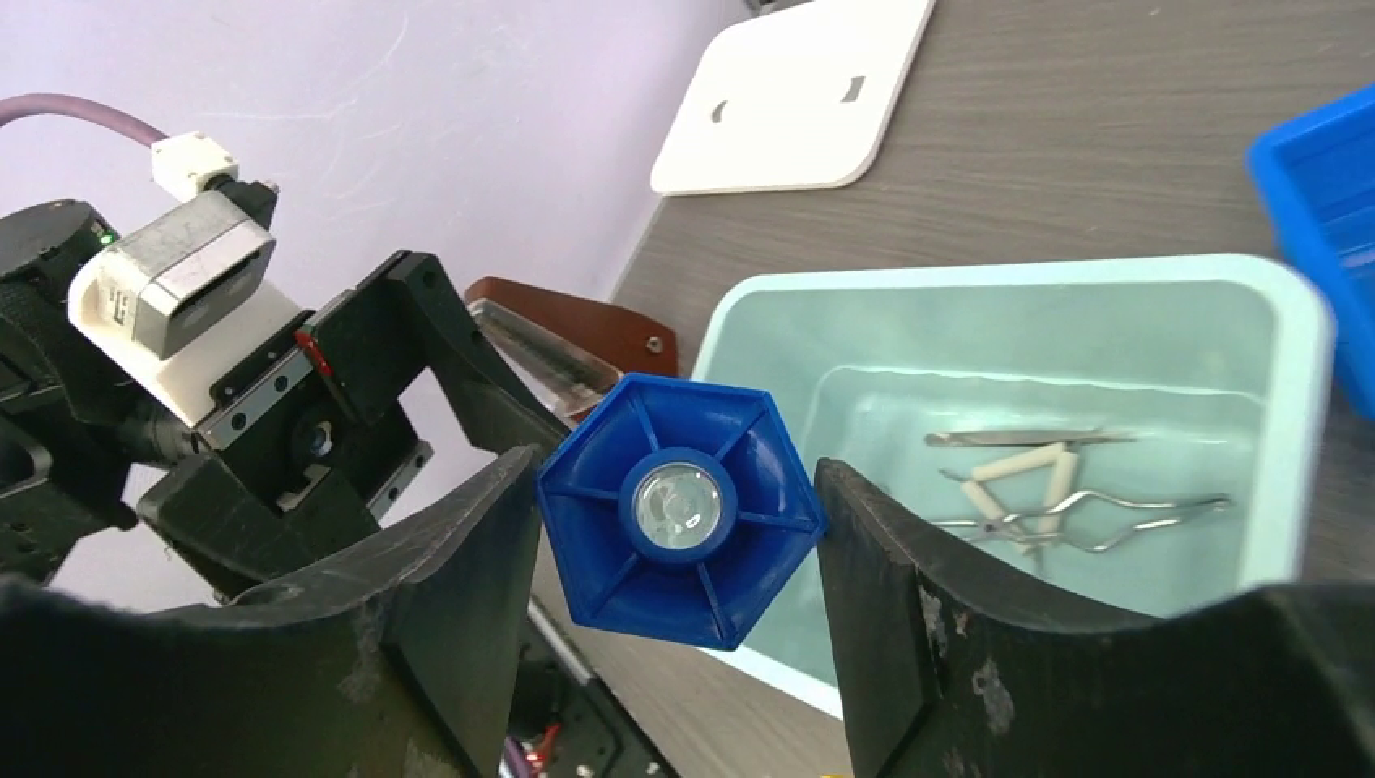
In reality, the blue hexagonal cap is 0.054 m wide.
